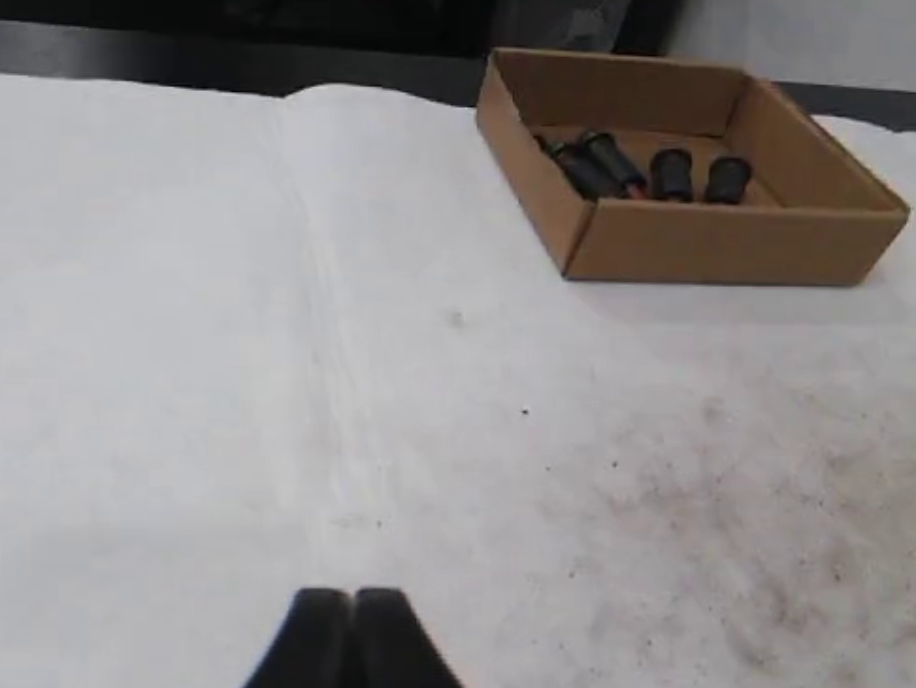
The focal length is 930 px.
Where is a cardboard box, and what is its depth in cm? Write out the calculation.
Position in the image: (817, 219)
Endpoints: (499, 161), (881, 182)
Span in the image = √((881 − 499)² + (182 − 161)²) = 383 px
Actual span ≈ 17.5 cm
Depth = focal length × actual span ÷ span in the image = 930 × 17.5 ÷ 383 = 42.5 cm
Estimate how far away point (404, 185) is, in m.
0.448
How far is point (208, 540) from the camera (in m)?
0.272
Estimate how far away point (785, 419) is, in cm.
35.7
